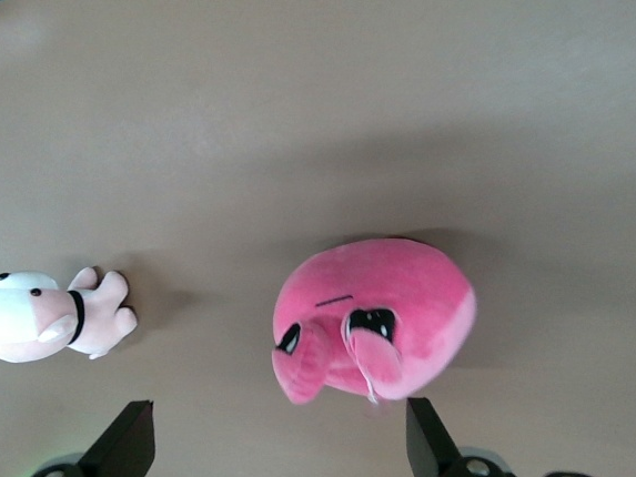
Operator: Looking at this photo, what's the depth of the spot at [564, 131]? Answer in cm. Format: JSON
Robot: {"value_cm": 36.9}
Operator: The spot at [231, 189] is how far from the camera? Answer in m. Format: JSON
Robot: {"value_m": 0.505}
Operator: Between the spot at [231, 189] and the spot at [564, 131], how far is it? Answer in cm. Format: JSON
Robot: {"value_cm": 34.1}
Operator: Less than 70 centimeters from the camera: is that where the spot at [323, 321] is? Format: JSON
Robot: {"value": true}
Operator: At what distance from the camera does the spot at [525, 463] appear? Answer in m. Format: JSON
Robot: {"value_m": 0.464}
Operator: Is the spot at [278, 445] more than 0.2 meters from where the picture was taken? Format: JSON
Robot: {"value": true}
